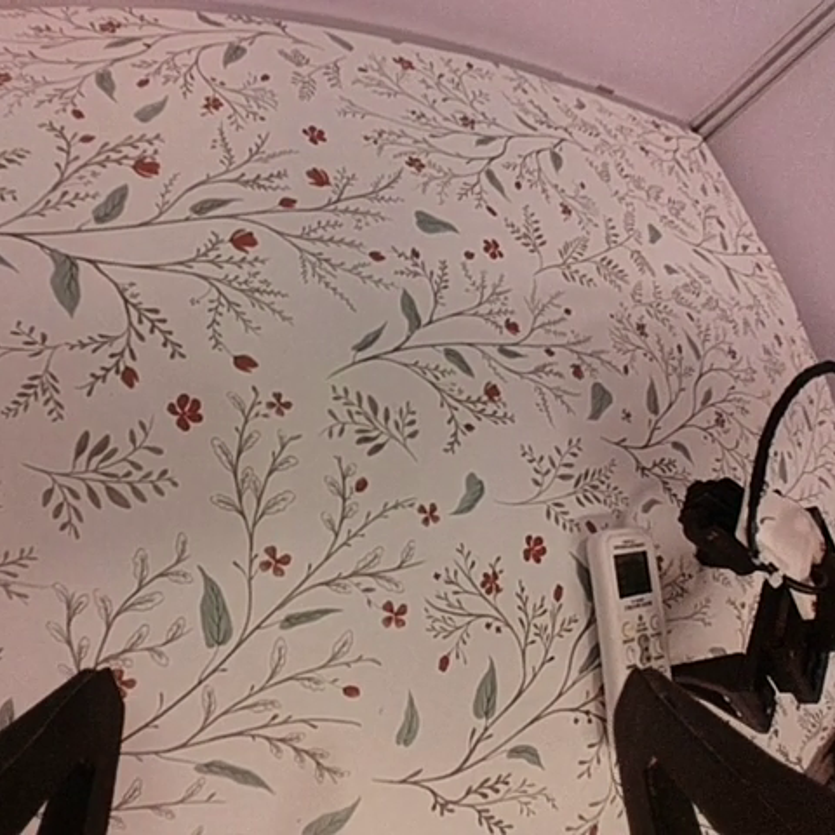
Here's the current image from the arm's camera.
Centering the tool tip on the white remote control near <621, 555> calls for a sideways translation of 5.7 in to the right.
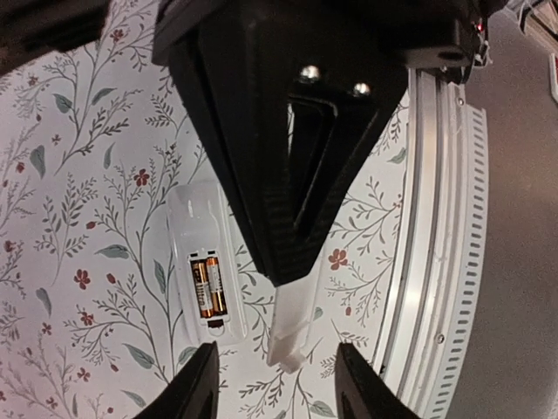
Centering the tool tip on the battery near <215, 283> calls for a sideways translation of 1.9 in to the left.
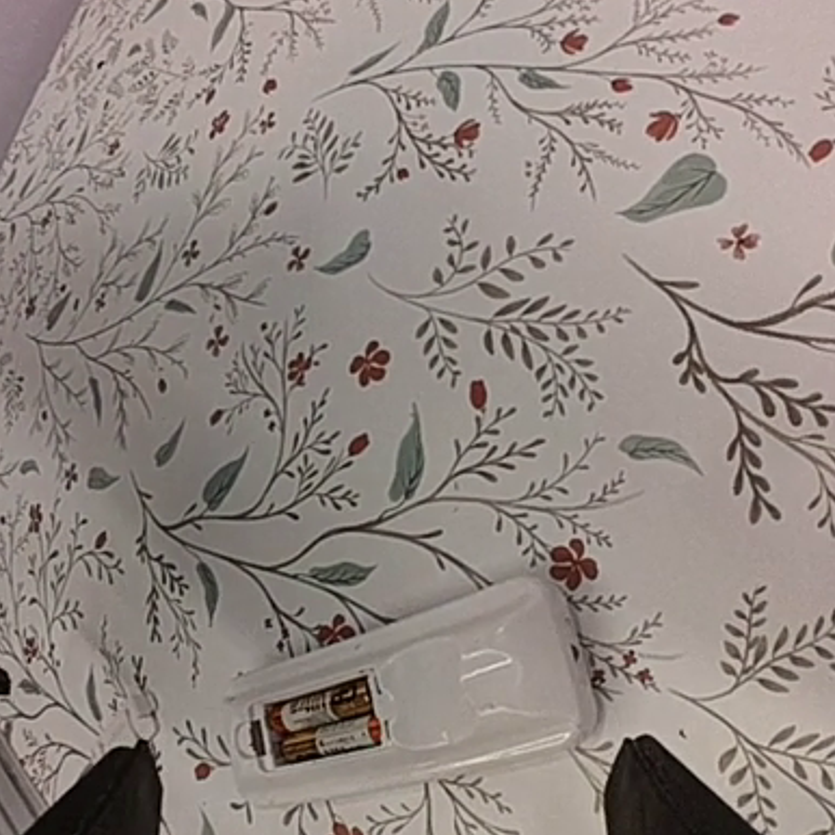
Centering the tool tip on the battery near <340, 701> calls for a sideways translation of 0.4 in to the left.
